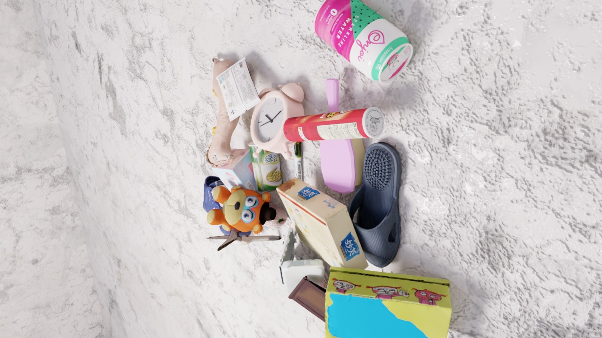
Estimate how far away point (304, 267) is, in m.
0.949
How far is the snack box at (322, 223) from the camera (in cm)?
89.5
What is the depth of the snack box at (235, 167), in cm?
109.5
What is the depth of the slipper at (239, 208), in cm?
113.2
